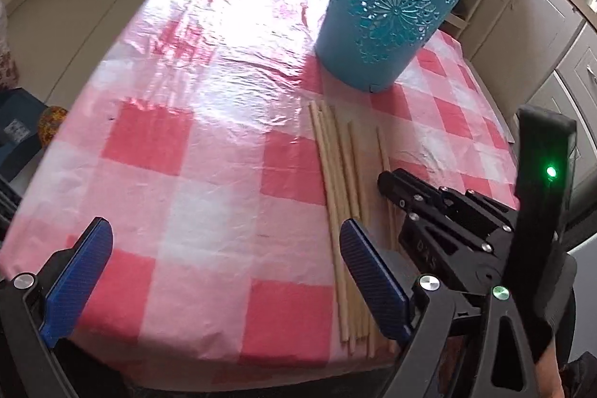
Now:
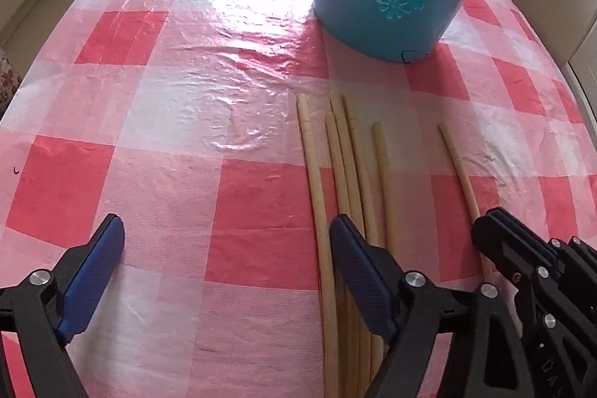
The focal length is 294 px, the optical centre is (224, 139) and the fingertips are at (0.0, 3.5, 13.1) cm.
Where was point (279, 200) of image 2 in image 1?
[299, 155]
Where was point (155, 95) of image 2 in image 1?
[218, 86]
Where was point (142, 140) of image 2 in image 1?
[213, 111]
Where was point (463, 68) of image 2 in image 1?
[410, 100]
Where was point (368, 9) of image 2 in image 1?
[352, 55]
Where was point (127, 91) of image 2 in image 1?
[197, 80]
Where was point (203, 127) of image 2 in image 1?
[251, 110]
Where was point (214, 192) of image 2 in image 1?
[262, 145]
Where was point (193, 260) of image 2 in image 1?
[253, 182]
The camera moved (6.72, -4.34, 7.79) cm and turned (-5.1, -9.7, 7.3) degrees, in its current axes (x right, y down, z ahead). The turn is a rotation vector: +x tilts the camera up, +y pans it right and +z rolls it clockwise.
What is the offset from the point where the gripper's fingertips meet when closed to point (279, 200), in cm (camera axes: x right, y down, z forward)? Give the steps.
Same point in image 1: (299, 155)
Lens distortion: small
Without the rotation = (299, 155) rotated by (5.1, 9.7, -7.3) degrees = (355, 115)
Parallax in y = 115 − 200 = -85 px
Pixels from centre = 115 − 139 = -24 px
Depth = (focal length × move down − pixels from centre × move ahead) ÷ parallax = (294 × (-4.34) − (-24) × 7.79) ÷ (-85) = (-1275.96 − (-186.96)) ÷ (-85) = -1089 ÷ (-85) = 12.8 cm
Right of the camera = (x − centre x) × depth ÷ focal length = (279 − 224) × 12.8 ÷ 294 = 2.4 cm
Down from the camera = (y − centre y) × depth ÷ focal length = (200 − 139) × 12.8 ÷ 294 = 2.7 cm
From the fingertips = (right, down, depth) − fingertips = (2.4, 2.7, 12.8) − (0.0, 3.5, 13.1) = (2.4, -0.8, -0.3) cm
Would the fingertips close on that exact spot? maybe
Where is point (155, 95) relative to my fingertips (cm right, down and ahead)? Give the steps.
Same point in image 1: (218, 86)
Lens distortion: small
Without the rotation = (218, 86) rotated by (5.1, 9.7, -7.3) degrees = (260, 56)
Parallax in x = 260 − 155 = 105 px
Pixels from centre = 260 − 224 = 36 px
Depth = (focal length × move right − pixels from centre × move ahead) ÷ parallax = (294 × 6.72 − 36 × 7.79) ÷ 105 = (1975.68 − 280.44) ÷ 105 = 1695.24 ÷ 105 = 16.1 cm
Right of the camera = (x − centre x) × depth ÷ focal length = (155 − 224) × 16.1 ÷ 294 = -3.8 cm
Down from the camera = (y − centre y) × depth ÷ focal length = (95 − 139) × 16.1 ÷ 294 = -2.4 cm
From the fingertips = (right, down, depth) − fingertips = (-3.8, -2.4, 16.1) − (0.0, 3.5, 13.1) = (-3.8, -5.9, 3.0) cm
Would the fingertips close on that exact spot? no
